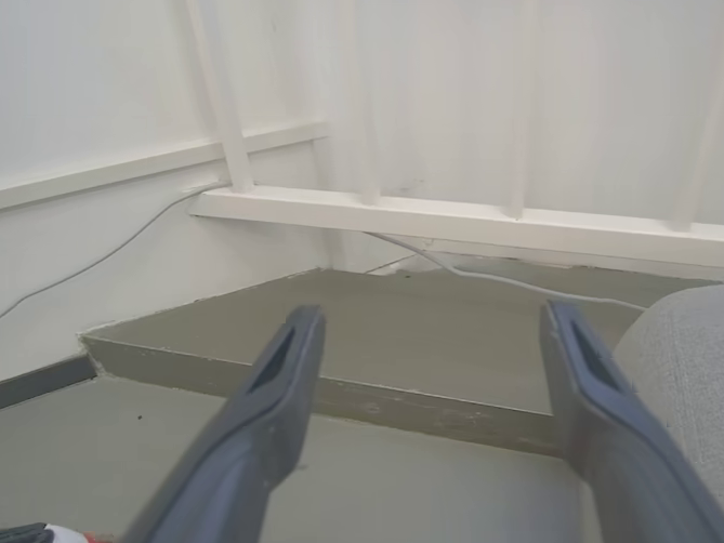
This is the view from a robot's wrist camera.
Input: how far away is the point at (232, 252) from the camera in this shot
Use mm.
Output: Around 947 mm
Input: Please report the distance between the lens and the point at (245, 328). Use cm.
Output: Around 88.6 cm
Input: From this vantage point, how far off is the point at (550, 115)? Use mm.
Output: Around 663 mm
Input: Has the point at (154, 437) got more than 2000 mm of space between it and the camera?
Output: No
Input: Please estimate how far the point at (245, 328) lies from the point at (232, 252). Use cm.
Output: Around 14.3 cm
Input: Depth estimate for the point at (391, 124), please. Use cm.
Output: Around 78.1 cm
